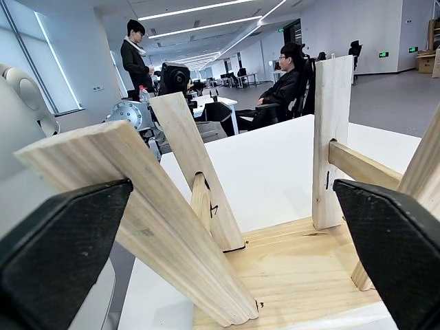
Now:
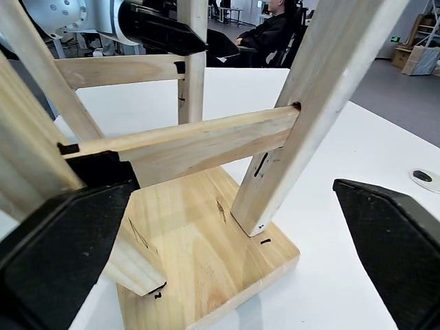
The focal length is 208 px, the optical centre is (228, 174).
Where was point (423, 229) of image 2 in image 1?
on the gripper
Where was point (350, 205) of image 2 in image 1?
on the gripper
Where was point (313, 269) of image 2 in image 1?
hidden
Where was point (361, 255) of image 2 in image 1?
on the gripper
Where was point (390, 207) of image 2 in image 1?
on the gripper
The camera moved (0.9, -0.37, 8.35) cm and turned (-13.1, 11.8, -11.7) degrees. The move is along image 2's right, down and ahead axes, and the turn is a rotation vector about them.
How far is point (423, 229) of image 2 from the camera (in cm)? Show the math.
Same point in image 1: it moves with the camera, so can't triangulate
Depth: about 5.5 cm
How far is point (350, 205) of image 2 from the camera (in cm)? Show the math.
Same point in image 1: it moves with the camera, so can't triangulate
Depth: about 8.8 cm
